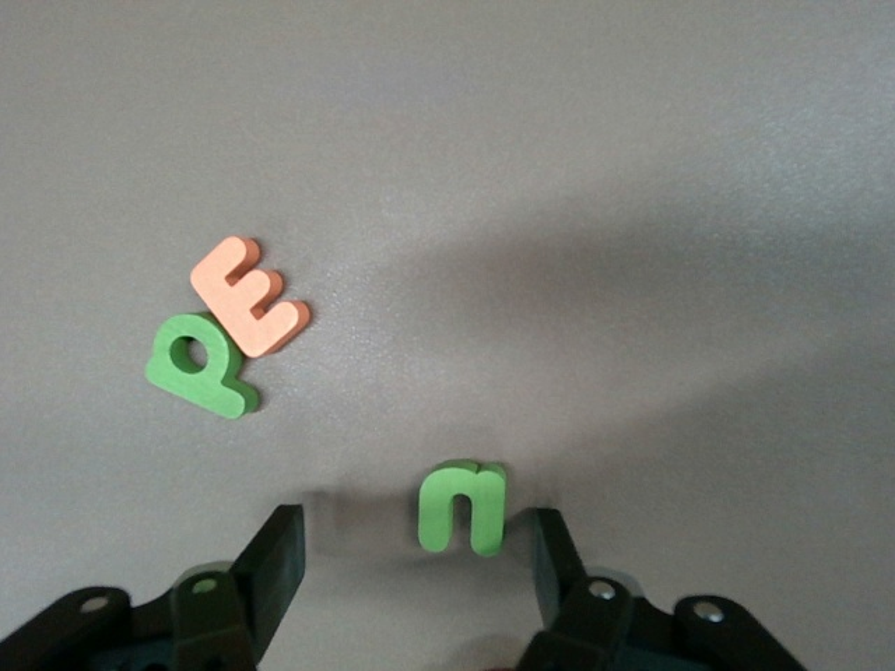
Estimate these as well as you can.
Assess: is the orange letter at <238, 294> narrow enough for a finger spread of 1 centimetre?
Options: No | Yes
No
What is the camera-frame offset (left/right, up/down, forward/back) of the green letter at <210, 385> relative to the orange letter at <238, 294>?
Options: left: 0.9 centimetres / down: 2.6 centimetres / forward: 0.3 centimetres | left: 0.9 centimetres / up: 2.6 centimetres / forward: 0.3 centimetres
left: 0.9 centimetres / down: 2.6 centimetres / forward: 0.3 centimetres
